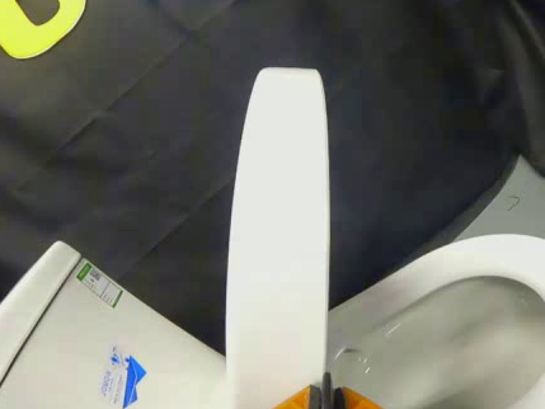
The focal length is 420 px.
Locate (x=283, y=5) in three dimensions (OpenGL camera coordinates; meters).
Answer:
(0.011, 0.615, -1.008)

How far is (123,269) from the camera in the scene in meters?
1.109

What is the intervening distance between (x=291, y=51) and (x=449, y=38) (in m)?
0.491

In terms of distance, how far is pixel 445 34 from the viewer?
1082 mm

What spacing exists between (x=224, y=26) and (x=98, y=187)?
0.585 m

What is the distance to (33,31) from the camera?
92.9cm

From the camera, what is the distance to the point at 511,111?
1125mm

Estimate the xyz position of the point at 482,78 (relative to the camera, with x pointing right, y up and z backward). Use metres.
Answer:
(0.633, 0.461, -1.118)

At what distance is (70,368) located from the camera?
0.362 metres

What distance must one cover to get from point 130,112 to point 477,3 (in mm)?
1022

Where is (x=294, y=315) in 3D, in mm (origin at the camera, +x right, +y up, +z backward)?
(7, -43, -135)

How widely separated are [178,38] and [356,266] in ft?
2.942

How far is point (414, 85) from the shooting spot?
1107 millimetres

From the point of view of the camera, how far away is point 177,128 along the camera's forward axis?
105.2cm

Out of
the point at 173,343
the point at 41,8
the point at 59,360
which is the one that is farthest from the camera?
the point at 41,8

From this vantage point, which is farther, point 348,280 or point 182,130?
point 348,280

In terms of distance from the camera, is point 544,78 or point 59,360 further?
point 544,78

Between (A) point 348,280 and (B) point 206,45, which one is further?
(A) point 348,280

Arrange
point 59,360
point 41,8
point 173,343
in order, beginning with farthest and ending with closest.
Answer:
point 41,8, point 173,343, point 59,360

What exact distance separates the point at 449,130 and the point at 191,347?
1.015 m

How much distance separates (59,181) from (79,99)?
0.822 feet

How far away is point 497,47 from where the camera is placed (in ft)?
3.366

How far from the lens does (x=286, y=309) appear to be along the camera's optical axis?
0.136 meters
